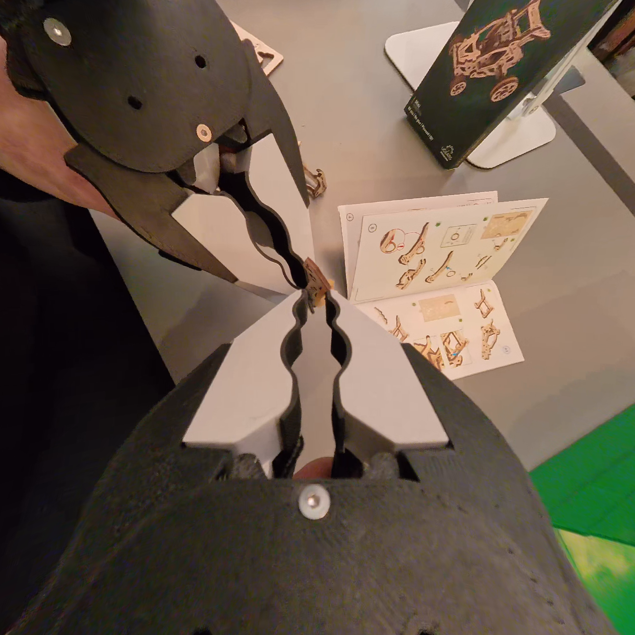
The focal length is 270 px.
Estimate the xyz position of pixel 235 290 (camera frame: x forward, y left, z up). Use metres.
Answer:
(0.235, 0.072, 0.024)

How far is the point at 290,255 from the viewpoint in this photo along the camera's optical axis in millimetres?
154

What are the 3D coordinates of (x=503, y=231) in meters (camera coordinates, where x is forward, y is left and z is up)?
(0.231, -0.161, 0.074)

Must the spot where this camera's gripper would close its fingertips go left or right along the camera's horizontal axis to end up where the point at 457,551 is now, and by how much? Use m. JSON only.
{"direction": "right", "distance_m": 0.022}

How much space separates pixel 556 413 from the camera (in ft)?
0.84

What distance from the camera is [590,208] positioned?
1.113 feet

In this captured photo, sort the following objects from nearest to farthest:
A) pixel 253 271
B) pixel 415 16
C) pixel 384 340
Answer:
pixel 384 340
pixel 253 271
pixel 415 16

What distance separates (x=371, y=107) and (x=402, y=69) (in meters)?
0.08

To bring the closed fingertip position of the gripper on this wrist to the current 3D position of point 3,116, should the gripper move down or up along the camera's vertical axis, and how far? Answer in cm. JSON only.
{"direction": "up", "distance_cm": 6.4}

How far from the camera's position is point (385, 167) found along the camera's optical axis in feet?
0.98

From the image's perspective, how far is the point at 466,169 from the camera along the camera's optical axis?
32.0 centimetres

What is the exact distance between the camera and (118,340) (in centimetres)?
21.0

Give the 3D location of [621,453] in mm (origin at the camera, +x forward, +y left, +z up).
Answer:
(205, -234, -105)

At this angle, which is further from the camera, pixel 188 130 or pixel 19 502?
pixel 19 502

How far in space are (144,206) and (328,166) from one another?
0.764 feet

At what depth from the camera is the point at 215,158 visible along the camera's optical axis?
0.13 meters

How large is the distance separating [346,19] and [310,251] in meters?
0.41

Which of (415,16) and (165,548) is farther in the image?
(415,16)

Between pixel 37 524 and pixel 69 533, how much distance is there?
2.6cm

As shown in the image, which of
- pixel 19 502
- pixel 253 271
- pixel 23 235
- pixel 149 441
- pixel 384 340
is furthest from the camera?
pixel 23 235

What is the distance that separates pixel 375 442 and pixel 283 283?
0.11 metres

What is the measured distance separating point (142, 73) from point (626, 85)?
2815 mm

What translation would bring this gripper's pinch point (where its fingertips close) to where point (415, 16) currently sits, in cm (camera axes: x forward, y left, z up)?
(22.8, -14.0, 41.5)

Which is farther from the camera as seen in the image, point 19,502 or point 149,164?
point 19,502

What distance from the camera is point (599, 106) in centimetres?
39.9

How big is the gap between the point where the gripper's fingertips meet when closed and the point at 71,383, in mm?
196

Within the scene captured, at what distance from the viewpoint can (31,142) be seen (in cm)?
10.9
